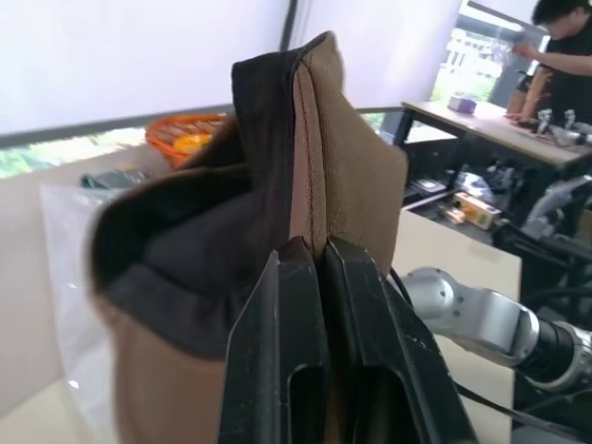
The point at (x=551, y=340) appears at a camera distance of 14.5 inches.
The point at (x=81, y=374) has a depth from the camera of 13.9 inches.
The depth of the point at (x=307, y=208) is 3.8 inches.
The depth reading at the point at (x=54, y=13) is 29.4 inches.
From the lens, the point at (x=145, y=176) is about 26.0 inches away.
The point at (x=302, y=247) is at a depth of 3.4 inches.
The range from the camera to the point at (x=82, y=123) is 34.9 inches.
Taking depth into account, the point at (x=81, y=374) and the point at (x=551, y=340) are 16.3 inches apart.
